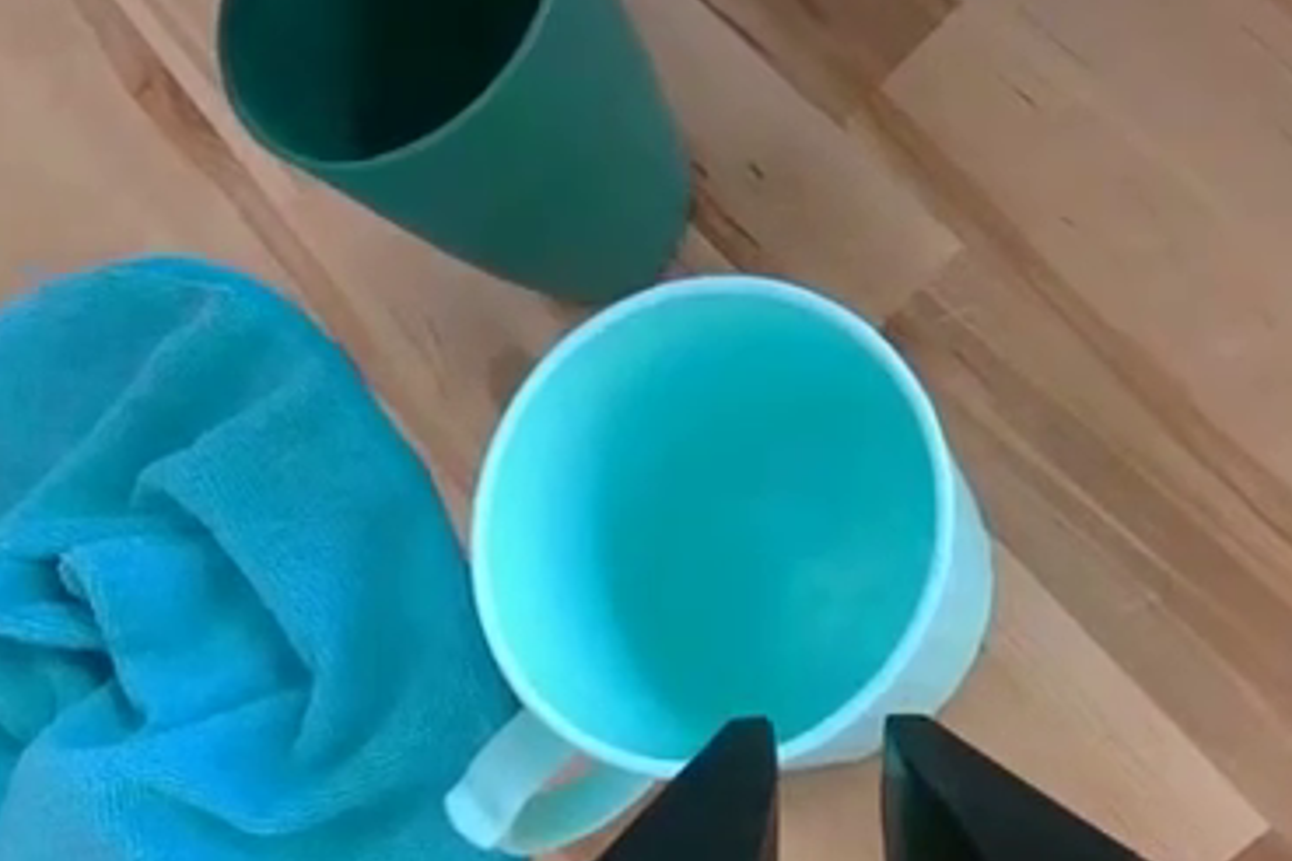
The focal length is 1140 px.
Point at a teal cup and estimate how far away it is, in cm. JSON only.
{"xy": [435, 61], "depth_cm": 27.4}
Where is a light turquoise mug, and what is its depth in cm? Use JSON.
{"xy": [730, 547], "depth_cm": 27.8}
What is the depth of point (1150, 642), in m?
0.254
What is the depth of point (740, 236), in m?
0.302
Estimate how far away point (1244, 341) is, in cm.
25.8
